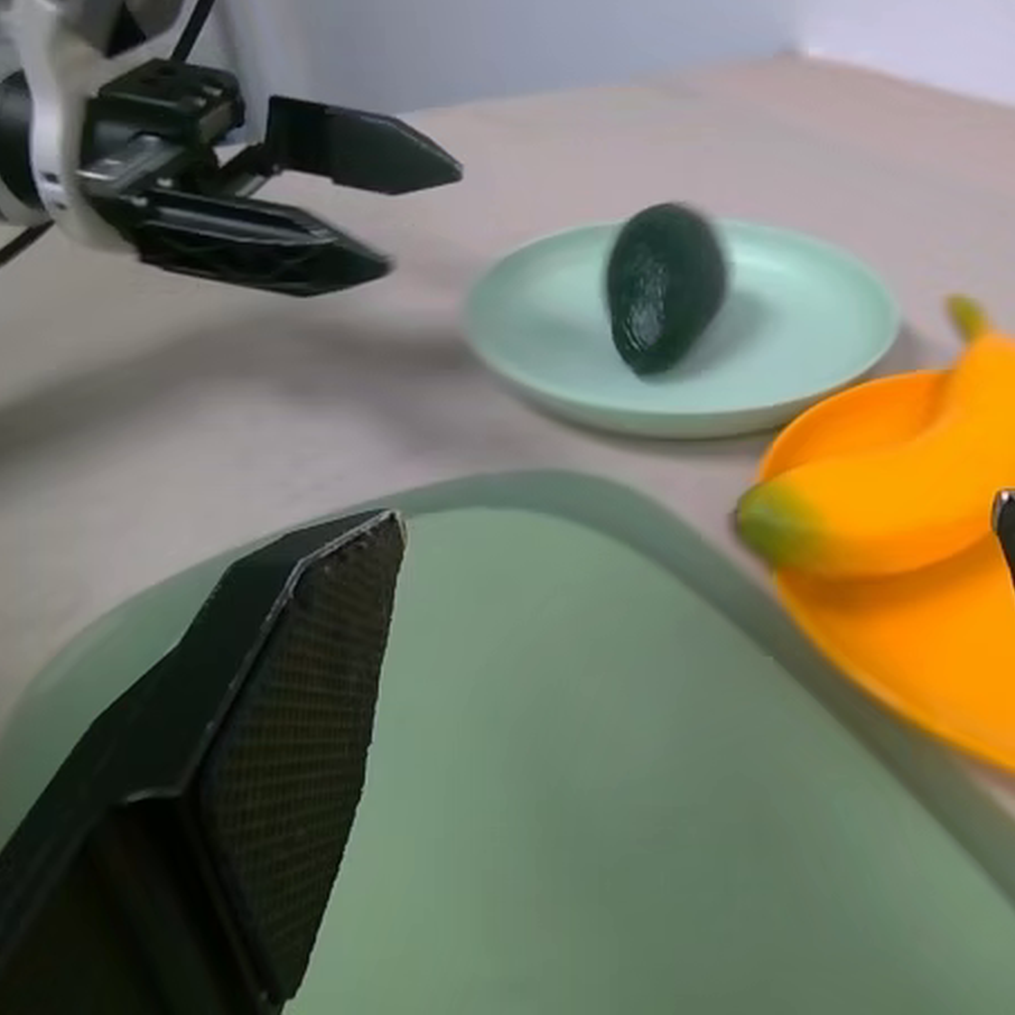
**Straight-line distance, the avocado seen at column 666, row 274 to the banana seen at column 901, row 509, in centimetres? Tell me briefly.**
Roughly 15.5cm.

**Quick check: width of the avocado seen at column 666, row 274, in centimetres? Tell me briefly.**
Around 5.0cm, I'd say.

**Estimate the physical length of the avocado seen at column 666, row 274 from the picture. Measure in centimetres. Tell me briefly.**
About 7.2cm.

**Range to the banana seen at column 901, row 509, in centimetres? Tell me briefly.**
Around 25.2cm.

